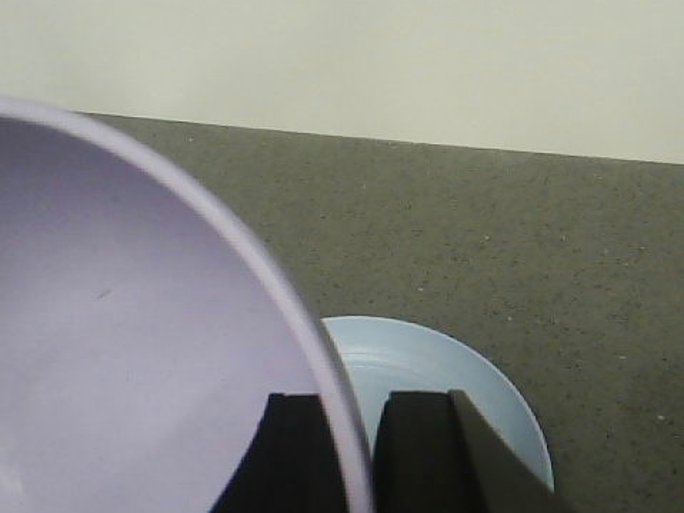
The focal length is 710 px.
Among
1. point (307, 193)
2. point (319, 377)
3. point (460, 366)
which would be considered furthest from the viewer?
point (307, 193)

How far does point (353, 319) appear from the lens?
0.466m

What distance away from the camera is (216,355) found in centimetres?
14.9

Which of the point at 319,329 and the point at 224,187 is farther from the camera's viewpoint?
the point at 224,187

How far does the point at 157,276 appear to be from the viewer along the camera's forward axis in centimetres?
14.7

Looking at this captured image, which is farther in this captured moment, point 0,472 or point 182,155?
point 182,155

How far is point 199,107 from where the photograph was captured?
0.765m

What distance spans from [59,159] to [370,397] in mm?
329

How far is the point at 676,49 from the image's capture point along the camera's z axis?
1.863 feet

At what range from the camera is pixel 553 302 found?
1.649 ft

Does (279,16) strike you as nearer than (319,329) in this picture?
No

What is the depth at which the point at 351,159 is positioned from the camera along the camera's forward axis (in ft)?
2.258

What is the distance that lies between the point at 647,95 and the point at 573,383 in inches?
11.41

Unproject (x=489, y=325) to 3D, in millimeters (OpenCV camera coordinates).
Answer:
(102, 48, 490)

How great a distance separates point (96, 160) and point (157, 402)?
5.6 centimetres

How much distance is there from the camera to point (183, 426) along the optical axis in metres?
0.154

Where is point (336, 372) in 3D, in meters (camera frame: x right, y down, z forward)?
(-0.001, 0.016, 0.099)

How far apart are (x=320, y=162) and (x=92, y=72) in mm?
286

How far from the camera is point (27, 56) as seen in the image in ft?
2.621

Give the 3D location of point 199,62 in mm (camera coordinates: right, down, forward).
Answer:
(-144, -196, 729)

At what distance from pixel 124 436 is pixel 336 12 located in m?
0.554

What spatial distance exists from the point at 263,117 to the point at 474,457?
26.81 inches

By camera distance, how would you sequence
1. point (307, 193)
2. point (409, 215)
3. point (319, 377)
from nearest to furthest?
point (319, 377) < point (409, 215) < point (307, 193)
